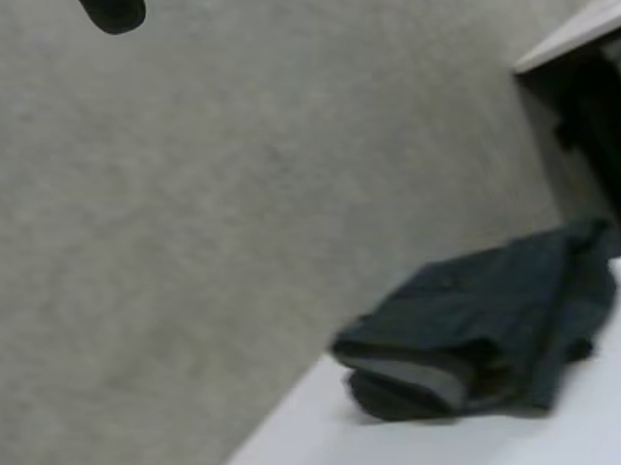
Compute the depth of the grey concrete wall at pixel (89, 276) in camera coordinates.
731 mm
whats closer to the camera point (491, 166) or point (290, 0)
point (290, 0)
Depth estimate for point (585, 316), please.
552 mm
